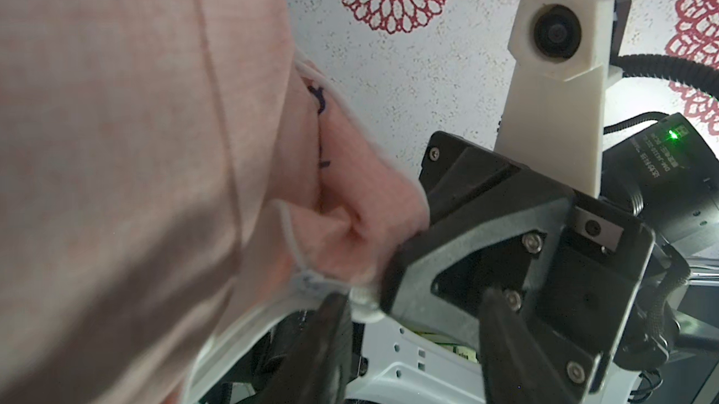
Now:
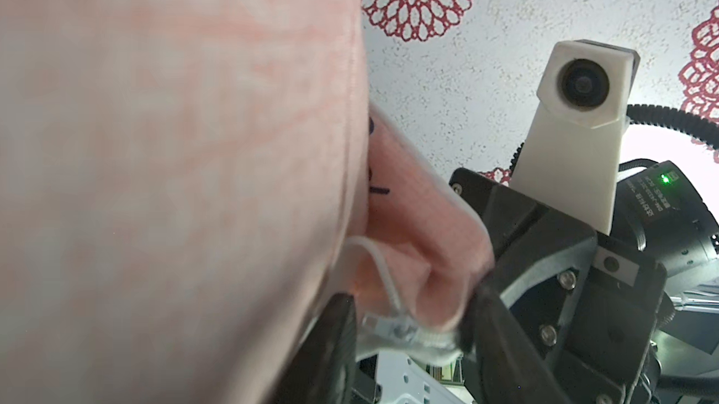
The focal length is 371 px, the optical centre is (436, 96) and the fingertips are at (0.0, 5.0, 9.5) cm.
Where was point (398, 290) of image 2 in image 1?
[300, 247]
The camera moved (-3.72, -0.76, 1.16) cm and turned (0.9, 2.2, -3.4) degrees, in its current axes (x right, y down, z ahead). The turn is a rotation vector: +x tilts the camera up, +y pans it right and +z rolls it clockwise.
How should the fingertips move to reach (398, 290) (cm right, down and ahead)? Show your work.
Match in image 1: (300, 247)
Lens distortion: small
Without the rotation = (300, 247) rotated by (-0.9, -2.2, 3.4) degrees = (274, 247)
Disparity in x = 274 - 398 = -124 px
Pixels from centre = 274 - 436 = -162 px
Depth = (focal length * move right - pixels from centre * move ahead) / disparity = (371 * (-3.72) - (-162) * 1.16) / (-124) = (-1380.12 - (-187.92)) / (-124) = -1192.2 / (-124) = 9.6 cm
Right of the camera ≈ -1.0 cm
Down from the camera ≈ 4.7 cm
From the fingertips = (right, down, depth) - fingertips = (-1.0, 4.7, 9.6) - (0.0, 5.0, 9.5) = (-1.0, -0.3, 0.1) cm
Would closing now pinch that exact spot? yes
